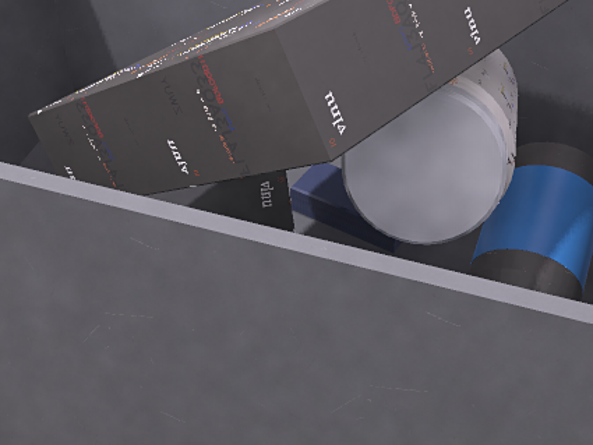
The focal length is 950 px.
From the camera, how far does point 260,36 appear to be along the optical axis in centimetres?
30.4

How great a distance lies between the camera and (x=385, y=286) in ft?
0.95

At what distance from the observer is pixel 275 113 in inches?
12.48

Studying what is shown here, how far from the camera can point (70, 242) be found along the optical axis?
0.33m

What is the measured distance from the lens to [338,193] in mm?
600

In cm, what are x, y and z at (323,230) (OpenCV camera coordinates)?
(1.7, 0.5, 60.6)

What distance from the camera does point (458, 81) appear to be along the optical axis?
16.08 inches

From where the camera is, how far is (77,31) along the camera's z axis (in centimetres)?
66.2

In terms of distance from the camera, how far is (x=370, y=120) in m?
0.32

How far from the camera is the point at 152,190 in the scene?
390 millimetres

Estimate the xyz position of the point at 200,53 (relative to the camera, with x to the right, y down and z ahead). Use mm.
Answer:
(-33, -58, 329)
